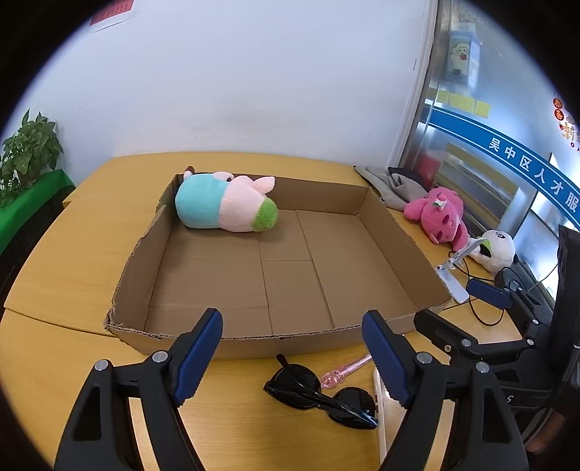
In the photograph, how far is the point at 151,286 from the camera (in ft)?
0.891

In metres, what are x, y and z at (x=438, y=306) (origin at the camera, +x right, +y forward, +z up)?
(0.201, 0.252, -0.076)

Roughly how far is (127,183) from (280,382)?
658mm

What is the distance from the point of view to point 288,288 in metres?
0.335

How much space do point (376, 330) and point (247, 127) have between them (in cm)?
88.7

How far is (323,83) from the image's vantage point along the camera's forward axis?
69.8cm

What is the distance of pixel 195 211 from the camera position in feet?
1.130

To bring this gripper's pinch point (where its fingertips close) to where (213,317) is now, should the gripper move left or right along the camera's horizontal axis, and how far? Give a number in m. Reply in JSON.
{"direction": "left", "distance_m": 0.037}

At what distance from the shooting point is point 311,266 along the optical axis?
38.1cm

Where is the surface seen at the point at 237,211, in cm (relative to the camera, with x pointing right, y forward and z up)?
(-8.9, 35.9, 6.5)

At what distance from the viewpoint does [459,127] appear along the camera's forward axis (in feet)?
2.135

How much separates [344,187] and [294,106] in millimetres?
508

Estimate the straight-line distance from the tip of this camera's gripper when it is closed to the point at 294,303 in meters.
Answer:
0.189

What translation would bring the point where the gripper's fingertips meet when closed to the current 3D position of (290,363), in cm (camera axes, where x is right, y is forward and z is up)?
(-0.1, 11.0, -9.9)

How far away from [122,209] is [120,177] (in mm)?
243

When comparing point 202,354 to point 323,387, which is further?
point 323,387

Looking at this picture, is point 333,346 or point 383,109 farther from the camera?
point 383,109

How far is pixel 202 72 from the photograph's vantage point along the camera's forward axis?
22.73 inches

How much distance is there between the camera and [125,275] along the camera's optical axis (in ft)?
0.662

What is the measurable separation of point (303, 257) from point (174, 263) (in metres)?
0.222

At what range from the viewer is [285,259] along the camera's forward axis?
0.382m

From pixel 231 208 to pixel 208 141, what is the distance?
0.605 metres

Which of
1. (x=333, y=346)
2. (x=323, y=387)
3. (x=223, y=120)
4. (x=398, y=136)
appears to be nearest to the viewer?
(x=323, y=387)

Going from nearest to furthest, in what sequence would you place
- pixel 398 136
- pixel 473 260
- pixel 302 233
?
pixel 302 233 < pixel 473 260 < pixel 398 136

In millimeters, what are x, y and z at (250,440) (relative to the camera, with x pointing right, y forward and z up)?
(-43, 168, -198)

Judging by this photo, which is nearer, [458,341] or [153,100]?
[458,341]

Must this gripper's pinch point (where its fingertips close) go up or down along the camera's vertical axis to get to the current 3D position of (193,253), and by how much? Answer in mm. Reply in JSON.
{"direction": "up", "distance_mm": 31}
